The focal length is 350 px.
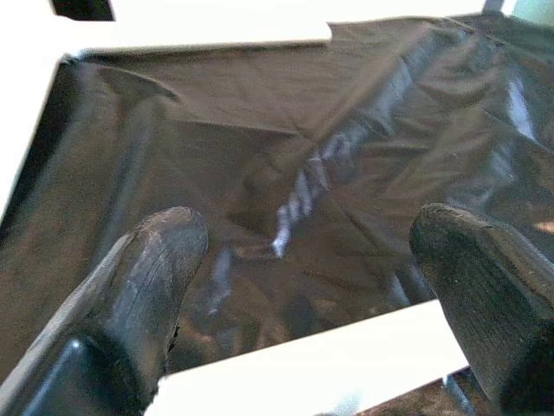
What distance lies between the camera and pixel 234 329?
176 mm

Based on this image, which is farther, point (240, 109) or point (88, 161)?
point (240, 109)

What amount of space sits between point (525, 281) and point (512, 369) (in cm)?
1.7

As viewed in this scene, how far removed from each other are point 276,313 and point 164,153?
0.171 m

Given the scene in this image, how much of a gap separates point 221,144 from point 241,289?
0.504ft

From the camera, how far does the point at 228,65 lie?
0.455m

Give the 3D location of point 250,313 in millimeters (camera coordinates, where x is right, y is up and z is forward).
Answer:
(-15, -56, 183)

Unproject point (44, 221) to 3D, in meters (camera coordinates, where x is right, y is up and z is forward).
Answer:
(-0.151, -0.010, 0.226)

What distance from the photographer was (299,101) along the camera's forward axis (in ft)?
1.275

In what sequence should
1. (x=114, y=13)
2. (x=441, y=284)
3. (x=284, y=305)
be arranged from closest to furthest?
1. (x=441, y=284)
2. (x=284, y=305)
3. (x=114, y=13)

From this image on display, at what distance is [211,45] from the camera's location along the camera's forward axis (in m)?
0.482

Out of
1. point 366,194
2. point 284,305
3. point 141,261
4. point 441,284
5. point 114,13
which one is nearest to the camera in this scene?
point 141,261

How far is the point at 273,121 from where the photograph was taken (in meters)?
0.346

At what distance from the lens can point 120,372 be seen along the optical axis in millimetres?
61

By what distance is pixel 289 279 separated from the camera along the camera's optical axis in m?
0.203

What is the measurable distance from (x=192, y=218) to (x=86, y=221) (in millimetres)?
171

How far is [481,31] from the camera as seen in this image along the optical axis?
0.612 meters

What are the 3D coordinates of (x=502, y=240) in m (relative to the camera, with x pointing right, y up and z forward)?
(0.044, -0.007, 0.070)

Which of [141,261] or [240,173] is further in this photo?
[240,173]

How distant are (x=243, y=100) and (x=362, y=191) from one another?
181mm

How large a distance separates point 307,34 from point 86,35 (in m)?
0.295

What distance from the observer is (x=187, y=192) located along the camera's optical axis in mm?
255

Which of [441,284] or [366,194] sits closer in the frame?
[441,284]
